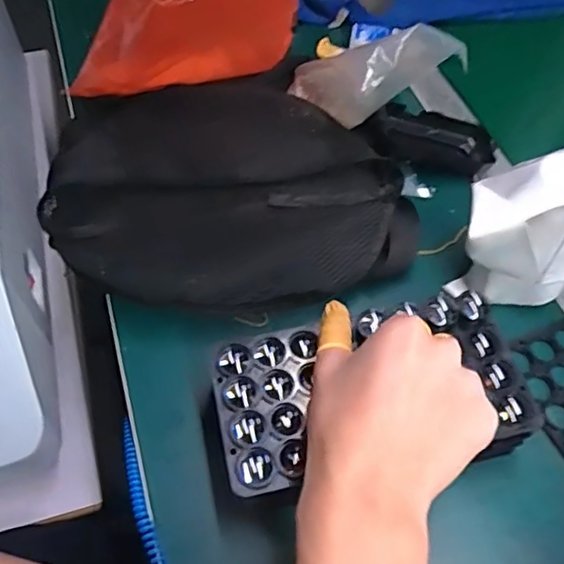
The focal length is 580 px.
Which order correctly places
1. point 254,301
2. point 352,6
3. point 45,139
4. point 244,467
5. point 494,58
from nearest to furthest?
point 244,467 < point 254,301 < point 352,6 < point 494,58 < point 45,139

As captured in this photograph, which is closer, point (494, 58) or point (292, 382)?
point (292, 382)

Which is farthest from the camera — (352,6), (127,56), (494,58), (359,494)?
(494,58)

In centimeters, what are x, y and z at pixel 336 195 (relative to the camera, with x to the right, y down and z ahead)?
(4.5, -7.1, 47.4)

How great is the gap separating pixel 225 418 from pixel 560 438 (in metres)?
0.24

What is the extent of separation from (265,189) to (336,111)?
129 millimetres

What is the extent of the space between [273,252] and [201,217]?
7.2 centimetres

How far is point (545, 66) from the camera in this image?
31.67 inches

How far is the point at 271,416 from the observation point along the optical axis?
360mm

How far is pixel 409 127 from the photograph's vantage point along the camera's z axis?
55.1 cm

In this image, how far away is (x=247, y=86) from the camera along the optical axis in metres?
0.53

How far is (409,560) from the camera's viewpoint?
0.808 feet

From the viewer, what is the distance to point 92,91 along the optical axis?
55.5cm

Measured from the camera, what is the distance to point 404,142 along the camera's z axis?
554 millimetres

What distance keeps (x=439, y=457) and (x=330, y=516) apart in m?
0.06

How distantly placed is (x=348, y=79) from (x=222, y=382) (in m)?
0.32

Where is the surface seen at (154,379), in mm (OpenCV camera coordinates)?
(-93, 72, 428)

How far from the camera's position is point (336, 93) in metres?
0.55

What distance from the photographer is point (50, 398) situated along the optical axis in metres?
0.55

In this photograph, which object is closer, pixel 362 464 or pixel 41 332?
pixel 362 464

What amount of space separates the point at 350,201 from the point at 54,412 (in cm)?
33.9

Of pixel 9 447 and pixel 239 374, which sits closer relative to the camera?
pixel 239 374

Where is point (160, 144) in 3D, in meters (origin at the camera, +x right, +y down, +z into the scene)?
(-0.106, -0.120, 0.508)
